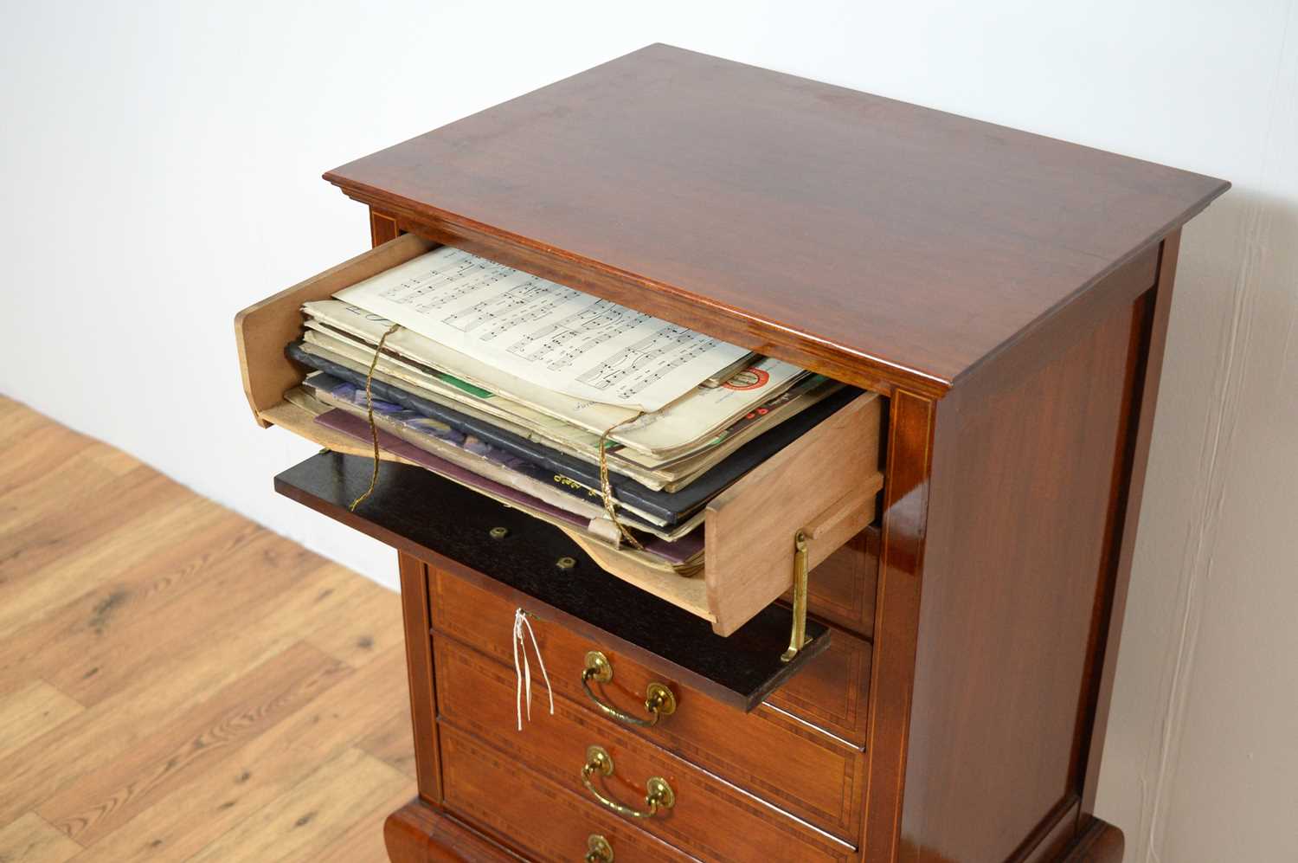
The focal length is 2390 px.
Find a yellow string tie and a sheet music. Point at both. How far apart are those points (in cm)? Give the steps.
Yellow string tie: pixel (371, 417), depth ≈ 163.9 cm
Sheet music: pixel (544, 329), depth ≈ 164.0 cm
Gap in the image plane ≈ 13.3 cm
Depth gap = 164.0 - 163.9 = 0.1 cm
Distance = √(gap in the image plane² + depth gap²) = √(13.3² + 0.1²) = 13.3 cm
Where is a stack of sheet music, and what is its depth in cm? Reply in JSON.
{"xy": [553, 399], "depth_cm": 155.9}
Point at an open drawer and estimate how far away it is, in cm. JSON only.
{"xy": [734, 519], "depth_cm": 144.2}
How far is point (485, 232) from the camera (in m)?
1.65
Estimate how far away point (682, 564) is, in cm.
151.8
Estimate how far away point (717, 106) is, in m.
1.83
